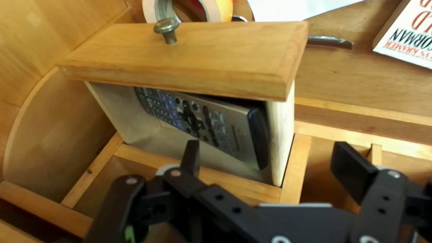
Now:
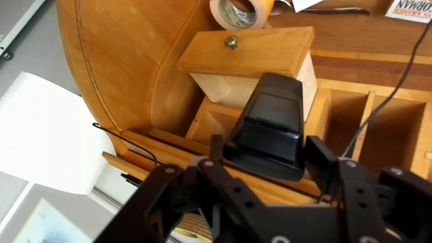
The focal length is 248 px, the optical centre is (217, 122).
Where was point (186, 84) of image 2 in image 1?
[91, 114]
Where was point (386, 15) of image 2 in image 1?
[375, 49]
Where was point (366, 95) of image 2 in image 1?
[368, 149]
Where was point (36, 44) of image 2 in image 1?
out of view
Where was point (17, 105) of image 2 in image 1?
out of view
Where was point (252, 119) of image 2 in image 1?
moved
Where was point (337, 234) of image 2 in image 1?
on the gripper
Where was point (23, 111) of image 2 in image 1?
out of view
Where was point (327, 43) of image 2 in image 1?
hidden
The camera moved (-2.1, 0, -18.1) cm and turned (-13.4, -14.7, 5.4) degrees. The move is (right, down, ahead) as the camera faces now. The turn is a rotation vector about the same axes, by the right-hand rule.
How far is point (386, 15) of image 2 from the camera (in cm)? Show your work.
Same point in image 1: (375, 49)
Lens distortion: small
With the camera's turn undone = (375, 49) rotated by (13.4, 14.7, -5.4) degrees = (503, -76)
Disparity in x = 503 - 386 = 117 px
Pixels from centre = 503 - 217 = 286 px
Depth = (focal length × move right - pixels from centre × move ahead) / disparity = (248 × (-2.1) - 286 × (-18.1)) / 117 = (-520.8 - (-5176.6)) / 117 = 4655.8 / 117 = 39.8 cm
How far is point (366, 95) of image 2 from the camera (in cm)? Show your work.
Same point in image 1: (368, 149)
Lens distortion: small
With the camera's turn undone = (368, 149) rotated by (13.4, 14.7, -5.4) degrees = (476, 69)
Disparity in x = 476 - 366 = 110 px
Pixels from centre = 476 - 217 = 259 px
Depth = (focal length × move right - pixels from centre × move ahead) / disparity = (248 × (-2.1) - 259 × (-18.1)) / 110 = (-520.8 - (-4687.9)) / 110 = 4167.1 / 110 = 37.9 cm
